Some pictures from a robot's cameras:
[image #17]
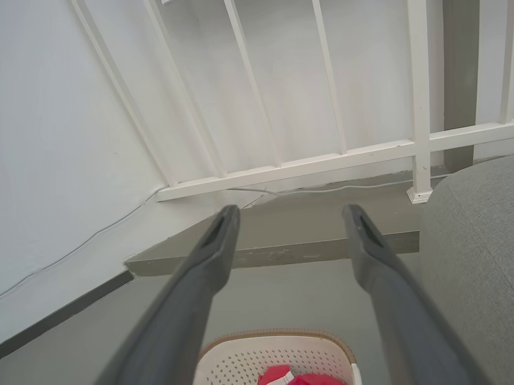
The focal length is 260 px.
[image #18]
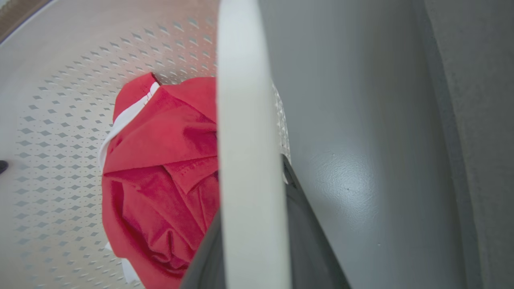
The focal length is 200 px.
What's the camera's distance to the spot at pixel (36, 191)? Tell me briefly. I'd estimate 7.0 inches.
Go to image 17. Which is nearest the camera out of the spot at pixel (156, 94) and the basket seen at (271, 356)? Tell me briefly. The basket seen at (271, 356) is closest.
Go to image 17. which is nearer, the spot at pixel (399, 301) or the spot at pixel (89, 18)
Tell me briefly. Looks like the spot at pixel (399, 301).
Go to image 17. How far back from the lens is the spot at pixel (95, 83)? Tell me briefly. Close to 31.1 inches.
